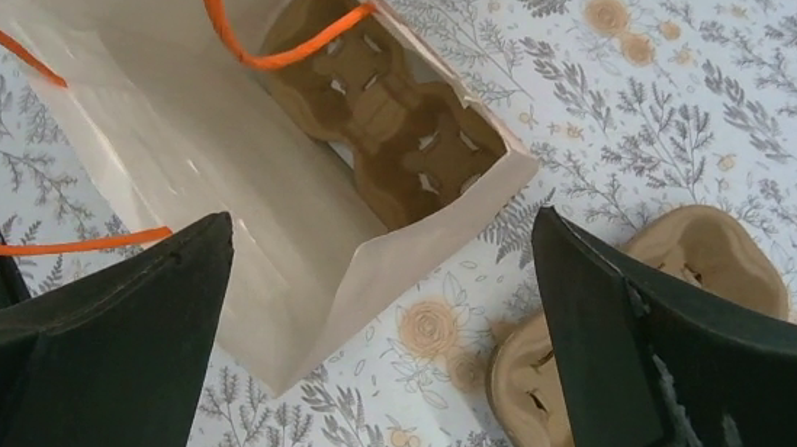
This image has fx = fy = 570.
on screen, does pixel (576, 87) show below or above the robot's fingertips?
above
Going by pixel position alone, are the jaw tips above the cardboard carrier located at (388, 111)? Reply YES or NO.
NO
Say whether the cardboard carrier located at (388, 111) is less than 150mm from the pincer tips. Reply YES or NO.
NO
